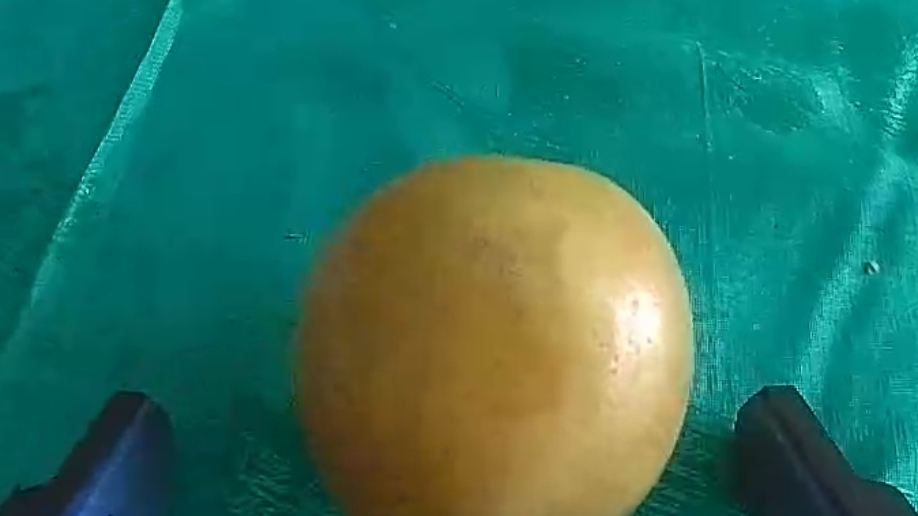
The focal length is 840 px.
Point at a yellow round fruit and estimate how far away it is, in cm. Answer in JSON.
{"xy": [497, 366], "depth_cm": 8.6}
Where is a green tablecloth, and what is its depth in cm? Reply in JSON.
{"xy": [845, 6], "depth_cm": 17.6}
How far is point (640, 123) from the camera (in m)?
0.157
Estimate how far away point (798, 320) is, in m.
0.130
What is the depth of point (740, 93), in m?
0.161
